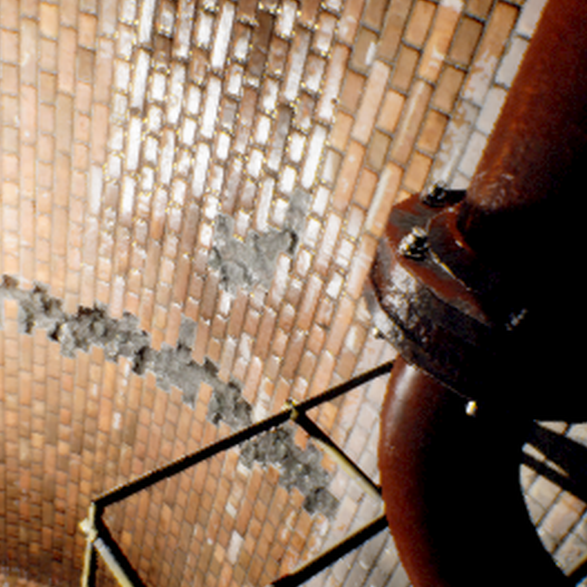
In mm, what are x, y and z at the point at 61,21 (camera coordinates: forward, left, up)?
(3149, 1063, 1228)

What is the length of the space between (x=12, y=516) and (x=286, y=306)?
3278 millimetres

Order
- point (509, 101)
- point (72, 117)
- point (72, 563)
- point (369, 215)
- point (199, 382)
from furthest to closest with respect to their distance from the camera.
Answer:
point (72, 563), point (199, 382), point (72, 117), point (369, 215), point (509, 101)

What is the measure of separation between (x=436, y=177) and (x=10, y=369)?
3.03 metres

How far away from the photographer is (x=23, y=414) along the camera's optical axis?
4.58 meters

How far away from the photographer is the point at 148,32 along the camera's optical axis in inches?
122

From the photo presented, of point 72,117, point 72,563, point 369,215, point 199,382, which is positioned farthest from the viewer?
point 72,563

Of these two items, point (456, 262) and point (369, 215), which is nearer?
point (456, 262)

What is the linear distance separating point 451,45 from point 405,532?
69.8 inches

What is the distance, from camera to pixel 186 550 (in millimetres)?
4642

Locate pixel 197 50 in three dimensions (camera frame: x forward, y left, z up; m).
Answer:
(3.06, 0.43, 1.04)

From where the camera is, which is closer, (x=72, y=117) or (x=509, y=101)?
(x=509, y=101)

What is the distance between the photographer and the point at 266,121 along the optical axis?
3030 millimetres

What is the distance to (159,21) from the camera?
120 inches

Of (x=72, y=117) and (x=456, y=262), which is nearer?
(x=456, y=262)

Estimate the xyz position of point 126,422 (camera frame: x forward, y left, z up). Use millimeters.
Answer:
(4400, 1078, -817)

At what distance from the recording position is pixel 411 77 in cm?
255

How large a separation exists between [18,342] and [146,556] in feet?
6.09

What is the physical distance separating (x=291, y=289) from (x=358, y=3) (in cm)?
124

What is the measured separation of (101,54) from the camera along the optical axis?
3.20m

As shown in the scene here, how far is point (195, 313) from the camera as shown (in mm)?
3732

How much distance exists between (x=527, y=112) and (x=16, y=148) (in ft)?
10.5

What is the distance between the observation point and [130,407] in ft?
14.2
